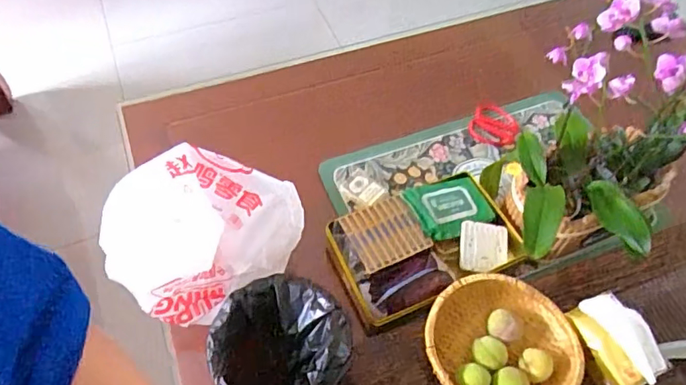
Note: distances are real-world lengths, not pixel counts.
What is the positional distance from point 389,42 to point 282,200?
599 millimetres

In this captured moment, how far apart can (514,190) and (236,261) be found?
48.5 cm

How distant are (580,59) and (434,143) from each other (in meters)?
0.420

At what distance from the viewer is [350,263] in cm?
85.9

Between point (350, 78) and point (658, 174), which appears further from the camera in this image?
point (350, 78)

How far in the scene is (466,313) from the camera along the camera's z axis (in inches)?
31.77

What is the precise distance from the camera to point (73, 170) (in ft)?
6.048

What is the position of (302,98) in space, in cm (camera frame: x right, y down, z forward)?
(-8.9, -20.8, 117.0)

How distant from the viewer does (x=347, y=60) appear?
120.6cm

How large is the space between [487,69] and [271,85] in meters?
0.496

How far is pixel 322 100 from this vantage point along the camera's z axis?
118.1 cm

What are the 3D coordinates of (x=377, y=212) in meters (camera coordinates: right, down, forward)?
(0.060, 0.034, 0.907)

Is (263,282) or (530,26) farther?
(530,26)

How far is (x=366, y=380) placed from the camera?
78.3 cm

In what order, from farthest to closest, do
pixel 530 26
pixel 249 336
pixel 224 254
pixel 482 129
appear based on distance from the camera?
pixel 530 26 → pixel 482 129 → pixel 224 254 → pixel 249 336

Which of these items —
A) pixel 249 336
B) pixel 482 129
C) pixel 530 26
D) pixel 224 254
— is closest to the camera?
pixel 249 336

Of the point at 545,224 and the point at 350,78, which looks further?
the point at 350,78

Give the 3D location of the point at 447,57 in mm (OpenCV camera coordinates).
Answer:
(246, -316, 1235)

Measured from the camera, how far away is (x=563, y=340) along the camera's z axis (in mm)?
777

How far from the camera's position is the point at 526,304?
0.813 meters

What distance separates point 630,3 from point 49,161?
1803 mm

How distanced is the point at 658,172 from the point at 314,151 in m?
0.681

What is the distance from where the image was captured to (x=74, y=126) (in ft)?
5.705
